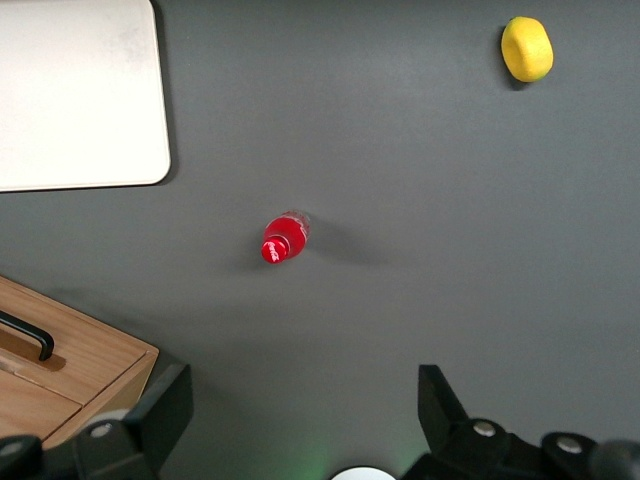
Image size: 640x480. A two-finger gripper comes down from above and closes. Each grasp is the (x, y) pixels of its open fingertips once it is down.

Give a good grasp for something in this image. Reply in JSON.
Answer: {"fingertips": [[253, 226], [305, 264]]}

